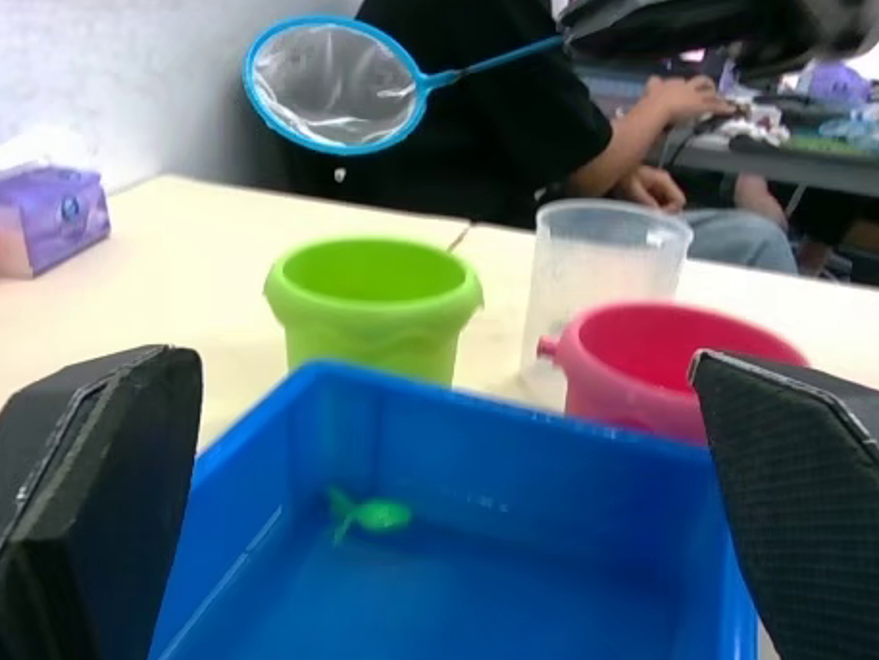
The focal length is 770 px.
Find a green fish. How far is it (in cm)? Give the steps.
Location: (379, 516)
Opposite edges: (334, 516), (408, 508)
Apparent span = sqrt((408 - 334)^2 + (516 - 508)^2) = 74 px
Real span: about 3.6 cm
Distance = focal length * real span / apparent span = 770 * 3.6 / 74 = 37.5 cm
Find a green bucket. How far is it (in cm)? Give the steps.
Location: (345, 306)
Opposite edges: (265, 296), (470, 317)
Apparent span = sqrt((470 - 265)^2 + (317 - 296)^2) = 206 px
Real span: about 10.8 cm
Distance = focal length * real span / apparent span = 770 * 10.8 / 206 = 40.4 cm
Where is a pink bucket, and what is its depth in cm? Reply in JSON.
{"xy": [645, 343], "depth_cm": 41.2}
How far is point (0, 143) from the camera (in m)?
0.745
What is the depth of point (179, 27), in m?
0.920
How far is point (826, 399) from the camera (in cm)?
7.4
